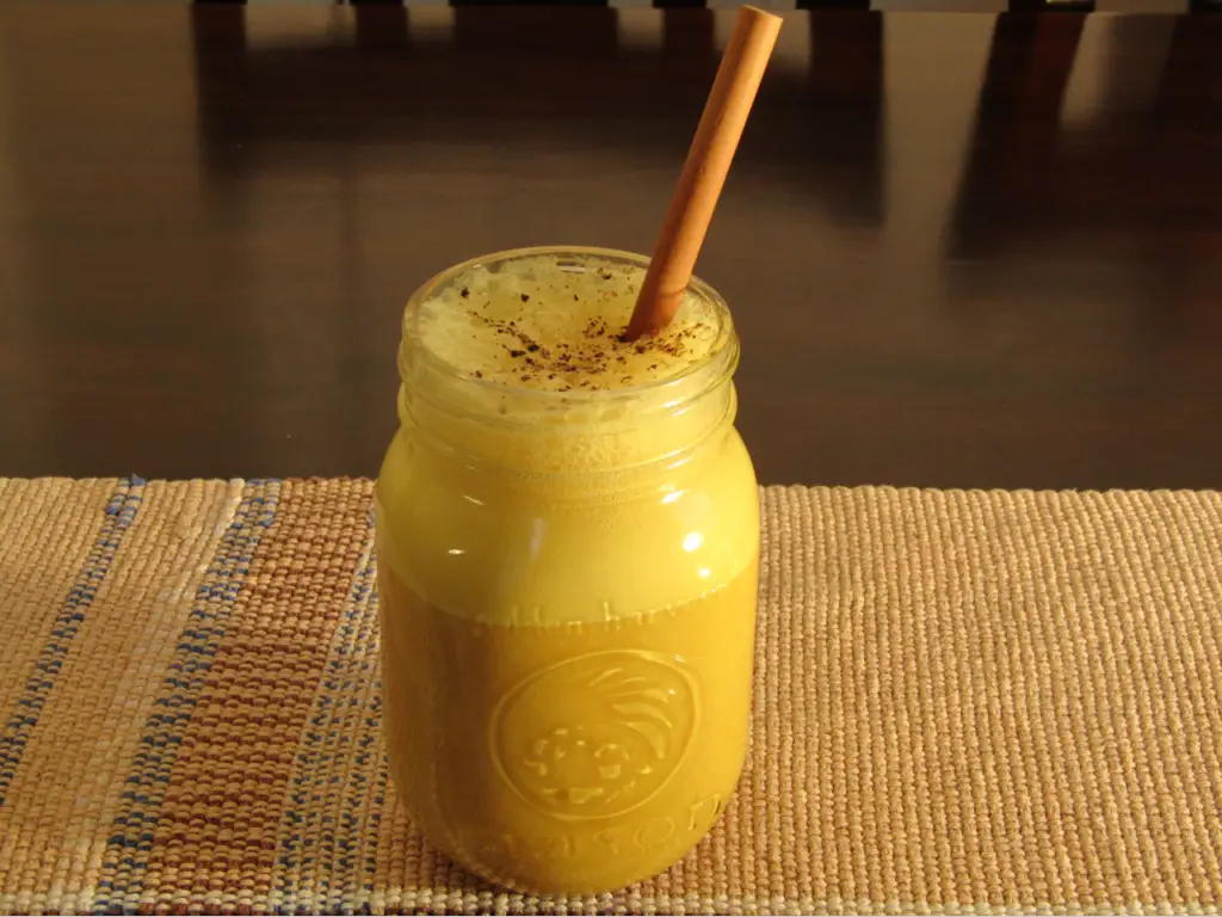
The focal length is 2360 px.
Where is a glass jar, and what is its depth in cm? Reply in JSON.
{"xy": [567, 610], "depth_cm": 48.2}
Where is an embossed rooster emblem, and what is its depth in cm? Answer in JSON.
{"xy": [597, 731], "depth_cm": 49.9}
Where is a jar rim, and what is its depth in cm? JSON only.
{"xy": [576, 397], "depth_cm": 46.8}
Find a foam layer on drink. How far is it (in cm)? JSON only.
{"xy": [559, 325], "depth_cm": 50.4}
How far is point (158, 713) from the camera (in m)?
0.56
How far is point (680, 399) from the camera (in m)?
0.48
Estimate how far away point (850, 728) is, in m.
0.56
